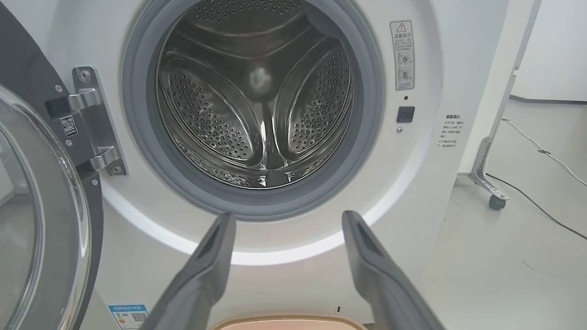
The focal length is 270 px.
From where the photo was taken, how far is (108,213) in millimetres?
358

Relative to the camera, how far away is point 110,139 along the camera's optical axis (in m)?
0.33

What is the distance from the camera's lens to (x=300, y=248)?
0.43m

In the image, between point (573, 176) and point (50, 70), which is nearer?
point (50, 70)

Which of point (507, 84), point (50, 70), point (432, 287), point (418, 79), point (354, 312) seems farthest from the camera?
point (507, 84)

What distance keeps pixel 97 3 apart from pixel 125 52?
0.05 metres

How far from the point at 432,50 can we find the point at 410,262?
1.087 feet

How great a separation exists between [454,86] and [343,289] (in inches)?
14.66

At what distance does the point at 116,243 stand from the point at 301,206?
28.0 centimetres

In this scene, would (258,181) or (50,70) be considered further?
(258,181)

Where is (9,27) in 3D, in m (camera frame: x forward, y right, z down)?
(0.211, -0.231, -0.114)

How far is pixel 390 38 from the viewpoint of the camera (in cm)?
32.6

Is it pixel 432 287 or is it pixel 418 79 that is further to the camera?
pixel 432 287

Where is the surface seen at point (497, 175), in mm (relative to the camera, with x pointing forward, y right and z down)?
(1229, 916, 50)

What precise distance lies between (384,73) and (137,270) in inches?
17.97

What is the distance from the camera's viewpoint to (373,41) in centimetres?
32.7

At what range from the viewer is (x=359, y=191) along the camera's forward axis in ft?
1.31

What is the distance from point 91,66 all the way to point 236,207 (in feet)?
0.80

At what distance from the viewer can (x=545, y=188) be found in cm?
114.8

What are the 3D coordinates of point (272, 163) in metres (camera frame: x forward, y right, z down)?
(0.418, -0.032, -0.001)

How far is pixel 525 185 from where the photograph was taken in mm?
1160

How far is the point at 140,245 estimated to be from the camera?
387 mm

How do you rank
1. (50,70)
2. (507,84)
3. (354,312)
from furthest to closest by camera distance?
1. (507,84)
2. (354,312)
3. (50,70)
